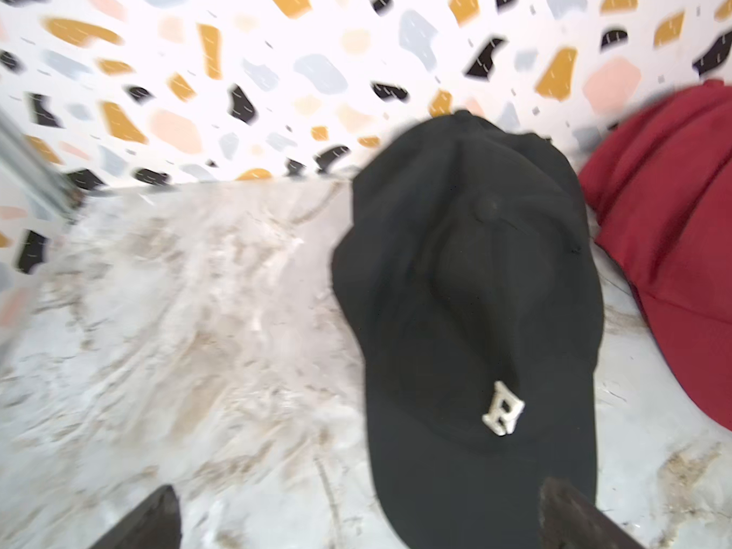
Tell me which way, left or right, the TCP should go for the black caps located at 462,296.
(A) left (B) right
B
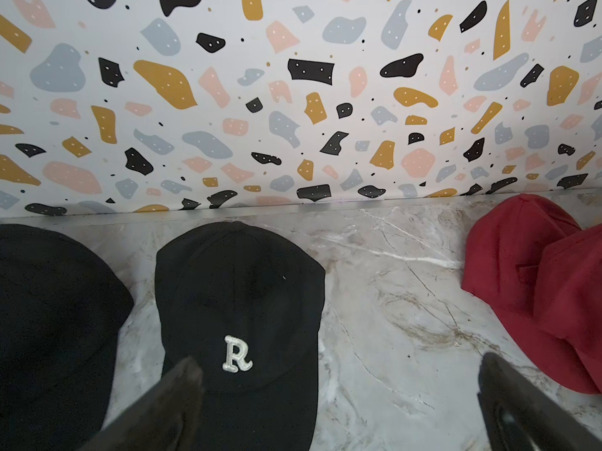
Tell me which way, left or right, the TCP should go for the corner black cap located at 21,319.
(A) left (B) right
A
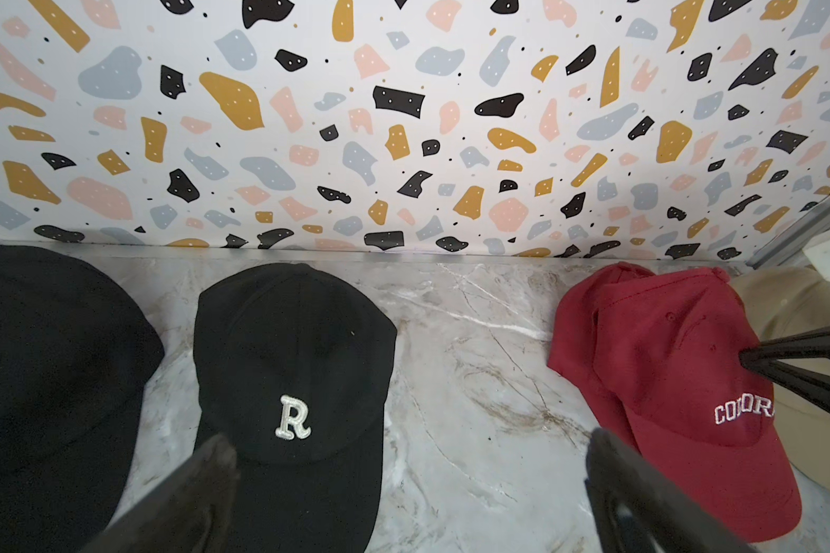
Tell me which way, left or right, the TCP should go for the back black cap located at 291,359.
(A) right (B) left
B
